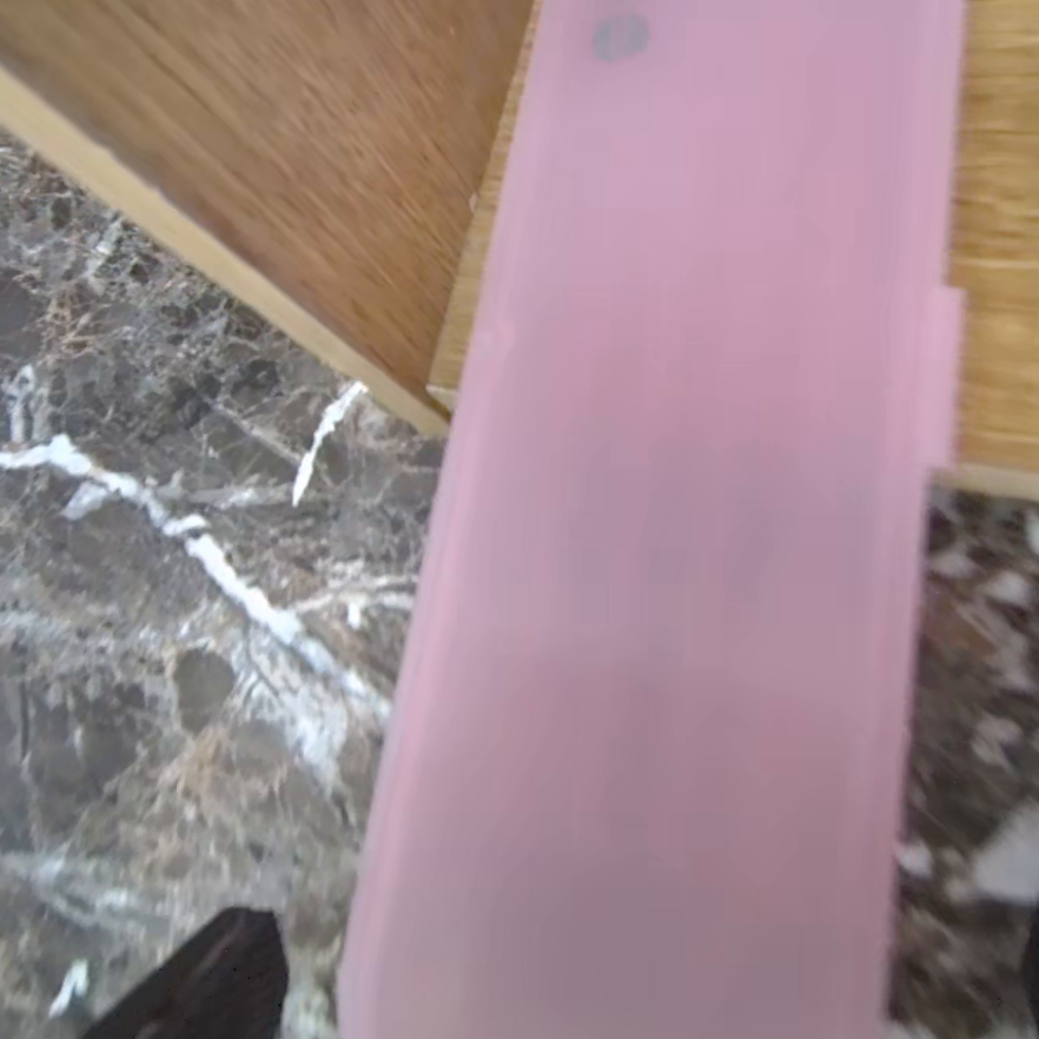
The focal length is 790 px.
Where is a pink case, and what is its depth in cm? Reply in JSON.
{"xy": [613, 968], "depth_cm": 10.5}
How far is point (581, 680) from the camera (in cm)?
11.4
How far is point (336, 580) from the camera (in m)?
0.17
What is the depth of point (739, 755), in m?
0.11
